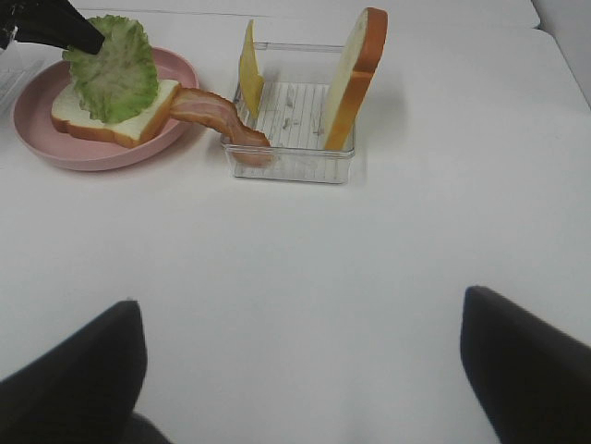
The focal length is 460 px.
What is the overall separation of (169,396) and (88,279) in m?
0.131

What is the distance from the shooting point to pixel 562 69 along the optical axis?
580mm

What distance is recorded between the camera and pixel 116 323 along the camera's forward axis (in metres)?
0.102

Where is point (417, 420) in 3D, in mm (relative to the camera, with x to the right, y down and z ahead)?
(84, 148, 320)

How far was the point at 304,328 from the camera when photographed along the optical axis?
36.5 cm

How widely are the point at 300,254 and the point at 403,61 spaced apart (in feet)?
1.077

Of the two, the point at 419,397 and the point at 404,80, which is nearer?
the point at 419,397

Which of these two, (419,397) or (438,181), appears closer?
(419,397)

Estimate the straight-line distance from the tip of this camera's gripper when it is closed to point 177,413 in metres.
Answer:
0.250

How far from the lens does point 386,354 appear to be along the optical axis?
1.149 feet

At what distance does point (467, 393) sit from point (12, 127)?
489 millimetres

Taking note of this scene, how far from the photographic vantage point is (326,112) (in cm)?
50.9

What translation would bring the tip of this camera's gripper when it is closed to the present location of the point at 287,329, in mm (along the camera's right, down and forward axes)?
(-7, 67, 244)

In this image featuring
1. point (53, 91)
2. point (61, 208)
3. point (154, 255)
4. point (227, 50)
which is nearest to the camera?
point (154, 255)

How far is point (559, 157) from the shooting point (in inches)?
18.95

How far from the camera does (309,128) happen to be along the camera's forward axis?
524 millimetres

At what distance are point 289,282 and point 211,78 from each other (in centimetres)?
31.8

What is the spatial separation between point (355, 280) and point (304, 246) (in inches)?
2.23

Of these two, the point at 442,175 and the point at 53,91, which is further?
the point at 53,91

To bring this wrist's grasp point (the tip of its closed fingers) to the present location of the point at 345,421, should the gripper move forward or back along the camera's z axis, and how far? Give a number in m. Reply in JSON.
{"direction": "forward", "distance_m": 0.200}

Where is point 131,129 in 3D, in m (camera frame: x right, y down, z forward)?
(-0.173, -0.079, 0.489)

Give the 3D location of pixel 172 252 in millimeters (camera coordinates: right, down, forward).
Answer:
(-111, 43, 416)

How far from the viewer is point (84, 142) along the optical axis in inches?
19.85

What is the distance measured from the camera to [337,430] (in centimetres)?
31.7

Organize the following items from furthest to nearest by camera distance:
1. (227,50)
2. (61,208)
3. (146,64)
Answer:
1. (227,50)
2. (146,64)
3. (61,208)

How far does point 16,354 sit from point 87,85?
262mm

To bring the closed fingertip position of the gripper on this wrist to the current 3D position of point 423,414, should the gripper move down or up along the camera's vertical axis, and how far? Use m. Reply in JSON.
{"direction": "down", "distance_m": 0.114}
